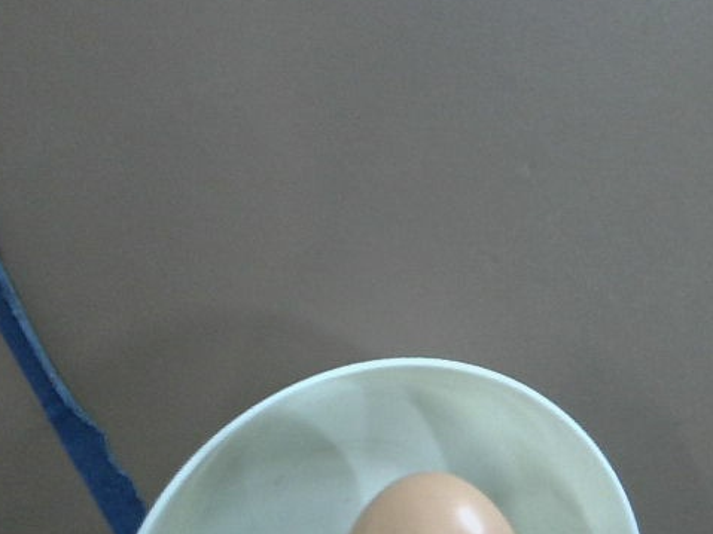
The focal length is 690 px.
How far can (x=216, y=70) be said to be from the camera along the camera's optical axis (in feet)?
0.59

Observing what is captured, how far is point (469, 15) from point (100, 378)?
0.457 ft

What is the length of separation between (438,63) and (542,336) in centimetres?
8.5

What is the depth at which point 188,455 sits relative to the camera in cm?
18.3

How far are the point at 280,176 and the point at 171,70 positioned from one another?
3.8 cm

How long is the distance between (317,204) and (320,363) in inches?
1.70

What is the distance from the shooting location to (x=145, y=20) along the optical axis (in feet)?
0.57

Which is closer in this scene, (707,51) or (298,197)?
(298,197)

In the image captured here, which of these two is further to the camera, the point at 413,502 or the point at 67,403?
the point at 67,403

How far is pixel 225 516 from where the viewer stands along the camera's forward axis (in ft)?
0.60

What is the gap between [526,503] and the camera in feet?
0.62

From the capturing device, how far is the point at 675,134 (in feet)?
0.69

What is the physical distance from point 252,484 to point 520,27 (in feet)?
0.48

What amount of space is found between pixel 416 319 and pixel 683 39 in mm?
121

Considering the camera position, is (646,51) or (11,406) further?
(646,51)

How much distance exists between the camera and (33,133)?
17.1cm

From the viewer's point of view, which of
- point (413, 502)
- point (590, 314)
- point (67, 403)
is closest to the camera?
point (413, 502)

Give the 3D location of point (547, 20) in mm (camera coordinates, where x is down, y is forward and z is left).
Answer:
(-72, 198, -56)

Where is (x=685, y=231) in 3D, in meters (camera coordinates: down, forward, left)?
(-0.011, 0.211, -0.102)

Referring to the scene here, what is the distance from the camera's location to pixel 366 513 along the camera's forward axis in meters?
0.16

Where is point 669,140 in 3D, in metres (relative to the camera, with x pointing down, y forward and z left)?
(-0.039, 0.209, -0.096)

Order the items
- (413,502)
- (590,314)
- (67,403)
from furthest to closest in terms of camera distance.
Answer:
(590,314) → (67,403) → (413,502)

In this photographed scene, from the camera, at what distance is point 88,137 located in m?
0.17
